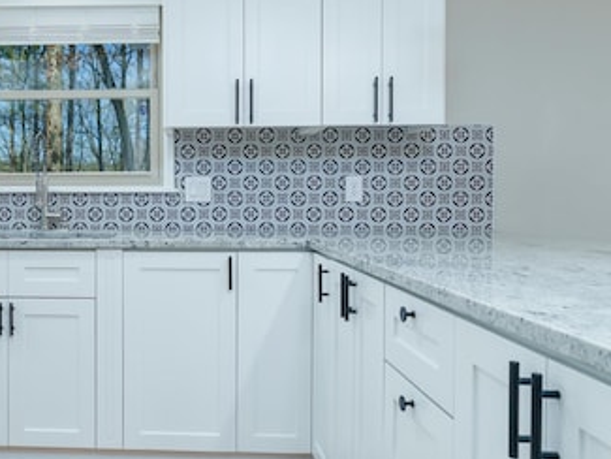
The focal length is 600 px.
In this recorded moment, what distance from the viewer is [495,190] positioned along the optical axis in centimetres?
298

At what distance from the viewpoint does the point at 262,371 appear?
2.34m

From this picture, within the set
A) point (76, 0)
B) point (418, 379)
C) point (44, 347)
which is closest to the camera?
point (418, 379)

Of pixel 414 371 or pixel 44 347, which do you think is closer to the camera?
pixel 414 371

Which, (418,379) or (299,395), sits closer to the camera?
(418,379)

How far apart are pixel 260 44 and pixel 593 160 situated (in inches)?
64.1

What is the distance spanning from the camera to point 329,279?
2.06 metres

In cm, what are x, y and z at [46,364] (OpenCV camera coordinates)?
(-100, 52, 222)

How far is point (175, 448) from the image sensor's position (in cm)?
230

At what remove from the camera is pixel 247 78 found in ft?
8.22

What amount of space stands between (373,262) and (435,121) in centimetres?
126

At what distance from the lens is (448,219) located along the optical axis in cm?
295

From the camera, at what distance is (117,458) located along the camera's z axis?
231cm

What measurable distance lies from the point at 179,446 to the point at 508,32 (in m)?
2.32

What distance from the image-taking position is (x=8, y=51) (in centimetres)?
277

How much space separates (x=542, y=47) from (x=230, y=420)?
7.09 ft

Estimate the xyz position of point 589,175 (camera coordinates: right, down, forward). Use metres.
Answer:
(1.26, -0.25, 3.04)

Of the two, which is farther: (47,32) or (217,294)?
(47,32)

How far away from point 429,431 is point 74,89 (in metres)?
2.35

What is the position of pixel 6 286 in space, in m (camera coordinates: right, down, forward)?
(-1.15, 0.23, 2.18)

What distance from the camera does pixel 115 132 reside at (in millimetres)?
2857

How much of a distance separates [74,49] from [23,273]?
4.04 feet

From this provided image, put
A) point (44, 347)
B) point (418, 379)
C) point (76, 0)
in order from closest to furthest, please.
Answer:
point (418, 379), point (44, 347), point (76, 0)
